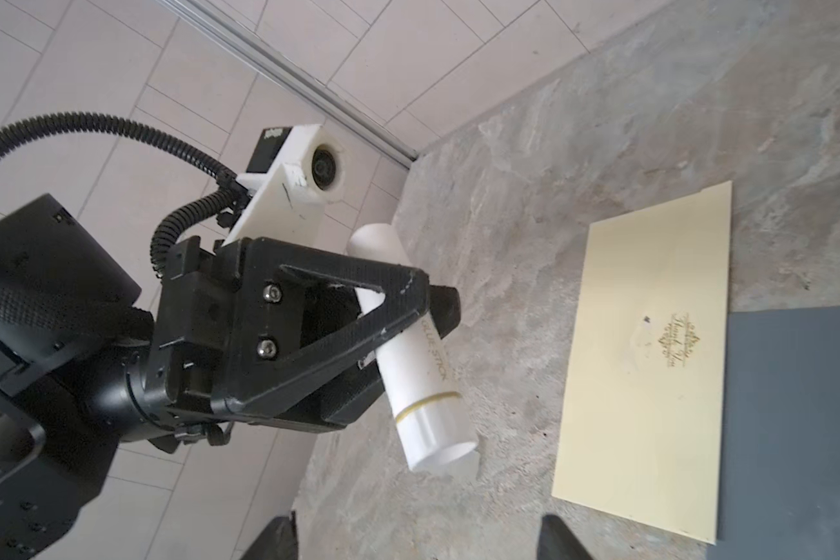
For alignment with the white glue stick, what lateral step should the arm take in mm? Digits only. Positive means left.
-6
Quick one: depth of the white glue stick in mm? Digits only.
145
